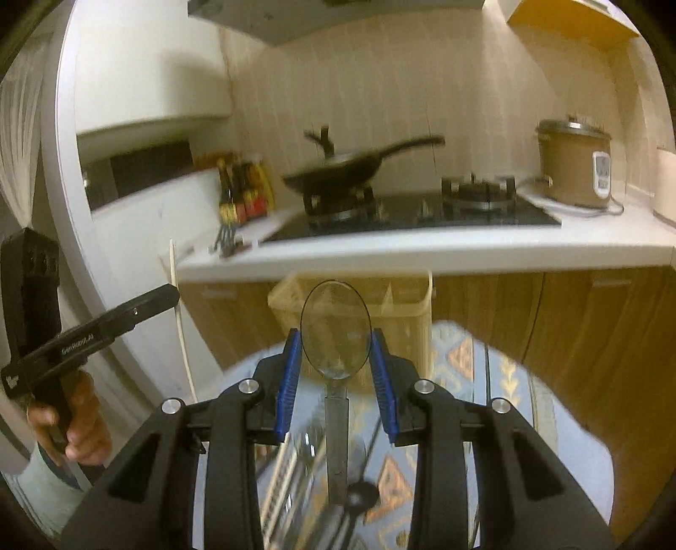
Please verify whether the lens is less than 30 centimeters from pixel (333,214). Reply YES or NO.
NO.
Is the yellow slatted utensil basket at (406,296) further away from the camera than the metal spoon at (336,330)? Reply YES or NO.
YES.
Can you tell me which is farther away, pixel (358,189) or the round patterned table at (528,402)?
Pixel (358,189).
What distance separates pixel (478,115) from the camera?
0.708 meters.
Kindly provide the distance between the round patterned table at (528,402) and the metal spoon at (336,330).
0.283 meters.
